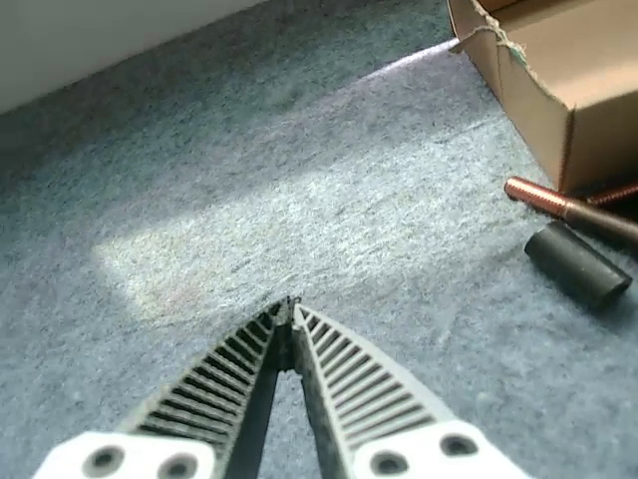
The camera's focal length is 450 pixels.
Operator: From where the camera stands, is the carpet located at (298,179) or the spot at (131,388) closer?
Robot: spot at (131,388)
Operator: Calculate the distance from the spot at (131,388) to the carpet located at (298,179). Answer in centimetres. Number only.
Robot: 14.2
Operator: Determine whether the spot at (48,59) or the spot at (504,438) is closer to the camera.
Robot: spot at (504,438)
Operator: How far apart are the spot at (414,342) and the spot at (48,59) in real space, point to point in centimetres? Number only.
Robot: 44.3
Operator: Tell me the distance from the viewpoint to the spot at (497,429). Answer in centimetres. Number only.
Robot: 15.8
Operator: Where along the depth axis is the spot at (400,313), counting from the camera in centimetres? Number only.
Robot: 19.5
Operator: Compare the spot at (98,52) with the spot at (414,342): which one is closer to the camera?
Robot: spot at (414,342)
